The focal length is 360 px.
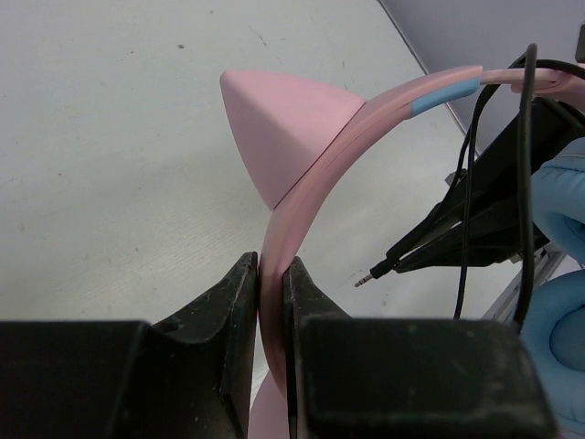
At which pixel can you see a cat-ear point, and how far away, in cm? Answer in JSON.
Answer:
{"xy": [283, 128], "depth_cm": 11.7}

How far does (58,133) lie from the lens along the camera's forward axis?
31.8 centimetres

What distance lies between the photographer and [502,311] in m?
0.509

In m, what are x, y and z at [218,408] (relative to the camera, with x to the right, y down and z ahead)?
(-0.013, 0.035, 0.067)

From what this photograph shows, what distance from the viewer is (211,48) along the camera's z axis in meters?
0.421

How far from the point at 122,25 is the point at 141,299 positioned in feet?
0.949

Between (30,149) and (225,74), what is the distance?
0.267 metres

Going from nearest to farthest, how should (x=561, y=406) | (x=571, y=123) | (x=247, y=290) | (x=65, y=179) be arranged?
(x=247, y=290), (x=561, y=406), (x=571, y=123), (x=65, y=179)

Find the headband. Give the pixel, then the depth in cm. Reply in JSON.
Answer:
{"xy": [316, 183], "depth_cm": 11.6}

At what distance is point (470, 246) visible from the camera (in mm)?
230

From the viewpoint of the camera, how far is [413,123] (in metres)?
0.548

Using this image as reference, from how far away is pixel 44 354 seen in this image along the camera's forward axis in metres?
0.033

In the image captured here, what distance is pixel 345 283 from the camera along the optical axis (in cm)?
40.7

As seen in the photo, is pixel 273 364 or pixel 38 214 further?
pixel 38 214

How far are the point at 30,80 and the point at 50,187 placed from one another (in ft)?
0.340

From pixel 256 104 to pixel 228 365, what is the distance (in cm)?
8.5

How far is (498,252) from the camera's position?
9.36 inches

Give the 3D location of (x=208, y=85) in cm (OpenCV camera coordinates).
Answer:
(-8.7, -15.5, 40.4)

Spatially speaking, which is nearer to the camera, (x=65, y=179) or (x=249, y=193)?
(x=65, y=179)
